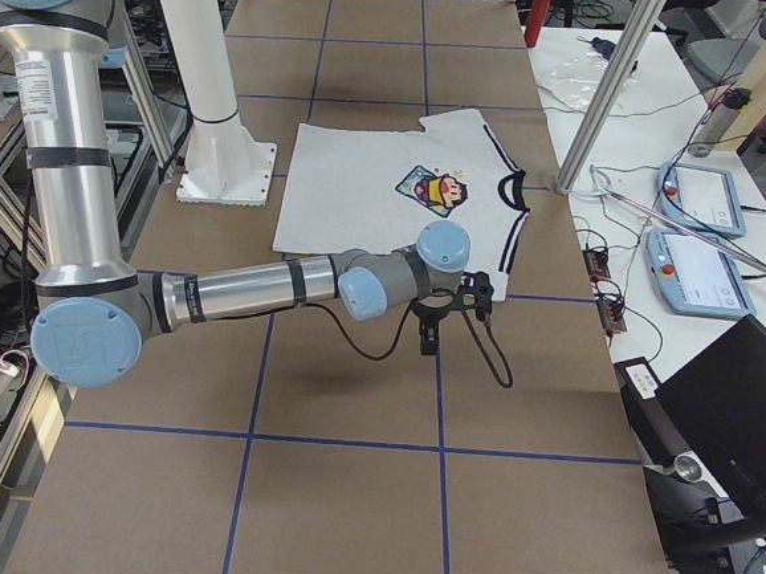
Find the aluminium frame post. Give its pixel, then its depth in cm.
(640, 15), 102.5 cm
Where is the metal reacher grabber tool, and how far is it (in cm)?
(601, 182), 162.0 cm
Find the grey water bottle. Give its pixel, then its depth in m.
(722, 104), 1.604 m
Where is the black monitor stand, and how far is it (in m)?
(708, 538), 0.885 m
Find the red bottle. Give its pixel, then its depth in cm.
(538, 9), 199.6 cm
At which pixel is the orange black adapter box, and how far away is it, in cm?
(595, 260), 138.3 cm
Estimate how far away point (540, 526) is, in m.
0.924
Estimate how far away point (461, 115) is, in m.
1.651
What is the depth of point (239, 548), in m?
0.903
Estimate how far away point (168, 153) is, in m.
1.411
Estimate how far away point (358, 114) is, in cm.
165.9
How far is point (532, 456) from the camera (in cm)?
100.1
